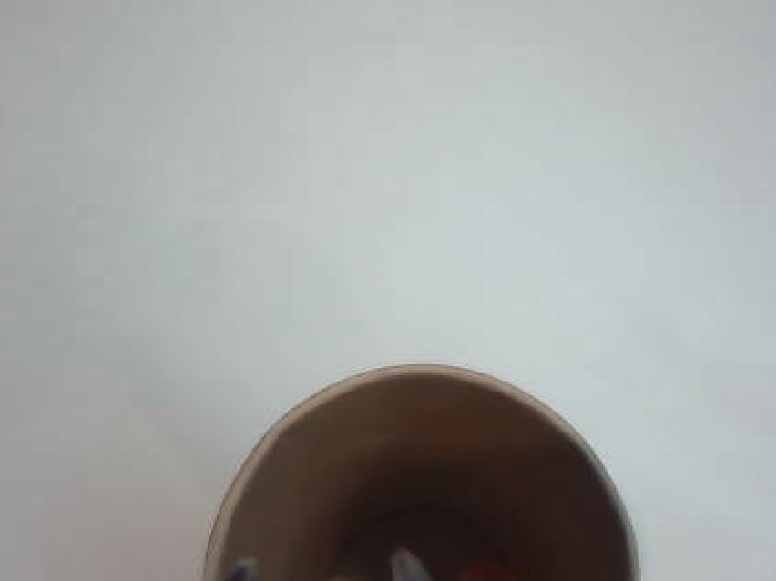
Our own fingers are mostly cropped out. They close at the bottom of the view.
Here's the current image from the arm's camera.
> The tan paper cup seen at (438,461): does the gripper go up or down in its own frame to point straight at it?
down
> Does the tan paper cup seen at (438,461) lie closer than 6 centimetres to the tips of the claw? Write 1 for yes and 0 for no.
0
